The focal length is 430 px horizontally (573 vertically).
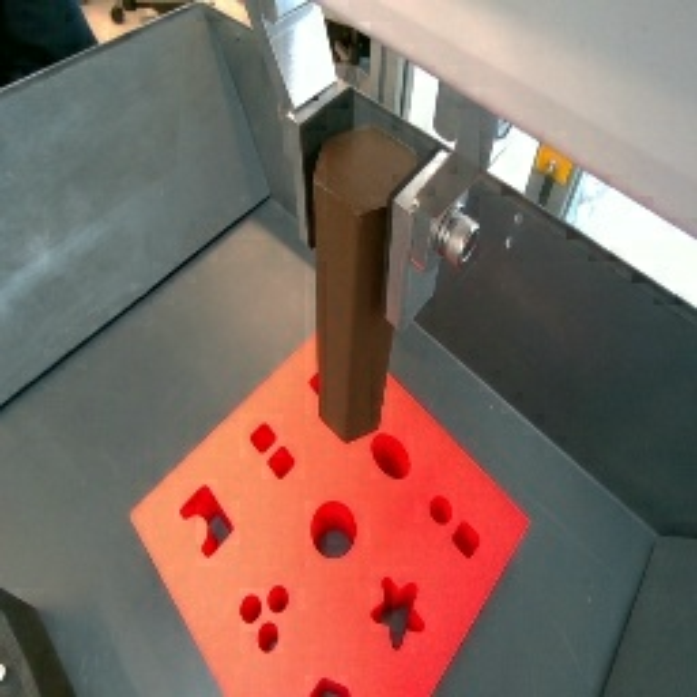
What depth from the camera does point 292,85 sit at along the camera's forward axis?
0.123 metres

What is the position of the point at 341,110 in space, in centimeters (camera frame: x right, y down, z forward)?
(0.0, -5.6, 13.4)

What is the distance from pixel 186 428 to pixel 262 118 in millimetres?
299

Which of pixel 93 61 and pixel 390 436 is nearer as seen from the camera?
pixel 390 436

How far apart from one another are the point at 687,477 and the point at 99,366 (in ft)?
1.858

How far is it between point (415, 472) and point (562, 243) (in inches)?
7.05

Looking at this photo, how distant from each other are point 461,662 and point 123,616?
27.8 cm

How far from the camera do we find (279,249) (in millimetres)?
558

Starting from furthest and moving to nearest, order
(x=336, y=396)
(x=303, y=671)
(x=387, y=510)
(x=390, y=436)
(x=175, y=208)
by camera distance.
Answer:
(x=175, y=208), (x=390, y=436), (x=387, y=510), (x=303, y=671), (x=336, y=396)

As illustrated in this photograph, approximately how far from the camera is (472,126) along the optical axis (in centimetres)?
10.1

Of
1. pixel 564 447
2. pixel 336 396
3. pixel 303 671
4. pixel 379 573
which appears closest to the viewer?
pixel 336 396

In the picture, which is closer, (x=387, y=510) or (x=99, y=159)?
(x=387, y=510)

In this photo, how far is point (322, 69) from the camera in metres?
0.128

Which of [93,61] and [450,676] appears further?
[93,61]

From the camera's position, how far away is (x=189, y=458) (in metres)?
0.362

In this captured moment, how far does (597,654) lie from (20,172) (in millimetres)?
633

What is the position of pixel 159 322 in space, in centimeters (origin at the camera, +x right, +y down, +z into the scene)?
(-21.3, -2.3, 49.8)

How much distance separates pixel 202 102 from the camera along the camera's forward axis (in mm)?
521

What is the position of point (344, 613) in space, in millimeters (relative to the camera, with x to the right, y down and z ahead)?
(3, 145, 308)

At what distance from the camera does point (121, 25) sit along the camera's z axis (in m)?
1.725

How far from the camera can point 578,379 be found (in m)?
0.371

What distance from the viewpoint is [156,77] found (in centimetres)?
48.4

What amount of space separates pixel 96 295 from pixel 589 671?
55.5 cm
